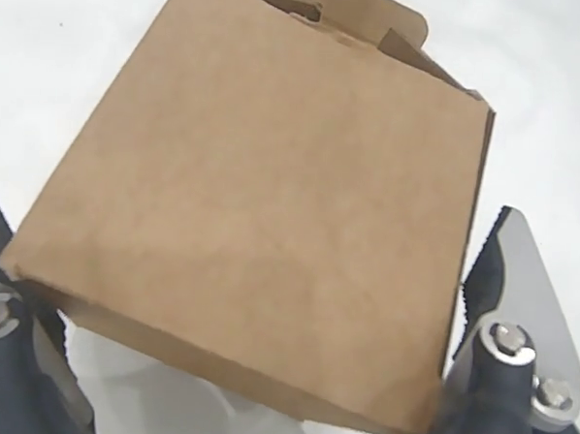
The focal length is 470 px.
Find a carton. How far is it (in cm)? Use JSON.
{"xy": [260, 211], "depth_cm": 9.3}
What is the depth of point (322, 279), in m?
0.093
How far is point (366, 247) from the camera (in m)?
0.095
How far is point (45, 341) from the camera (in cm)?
8.4
